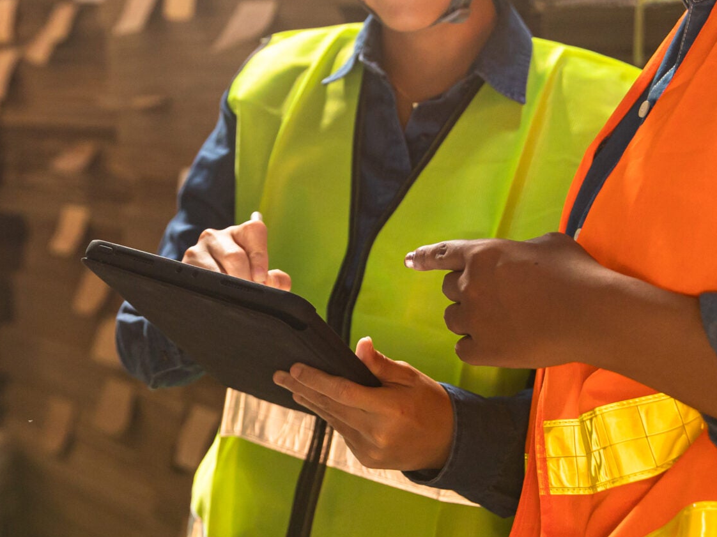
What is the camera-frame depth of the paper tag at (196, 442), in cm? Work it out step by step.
Edges: (208, 407), (179, 468)
True size across the view ≈ 21.7 cm
Apparent size = √((208 - 179)² + (468 - 407)²) = 68 px
Focal length ≈ 1260 px
Depth = focal length · true size / apparent size = 1260 · 21.7 / 68 = 402.1 cm
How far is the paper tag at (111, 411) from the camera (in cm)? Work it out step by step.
Edges: (124, 380), (106, 434)
True size across the view ≈ 20.9 cm
Apparent size = √((124 - 106)² + (434 - 380)²) = 57 px
Depth = focal length · true size / apparent size = 1260 · 20.9 / 57 = 462.0 cm
